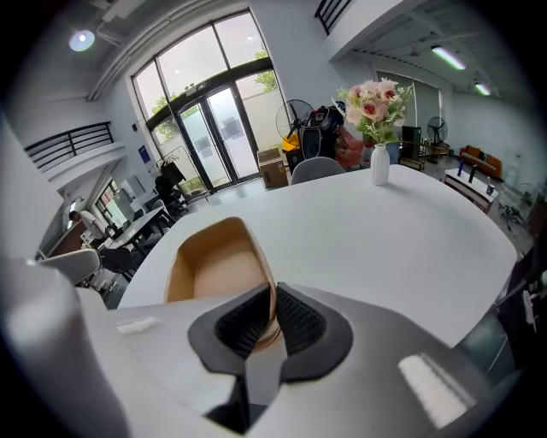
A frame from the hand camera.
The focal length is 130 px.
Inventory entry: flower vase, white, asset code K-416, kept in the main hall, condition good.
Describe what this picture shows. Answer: A gripper holds the edge of a brown open container over a white table with a vase of flowers, in a large room with tall glass doors and windows.
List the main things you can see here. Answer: Gripper, brown container, white table, vase of flowers, chairs, glass doors, fans, cardboard box, sofa, ceiling lights.
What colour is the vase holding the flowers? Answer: The vase is white.
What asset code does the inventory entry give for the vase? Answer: The asset code given is K-416.
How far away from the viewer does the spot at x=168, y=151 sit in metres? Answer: 2.78
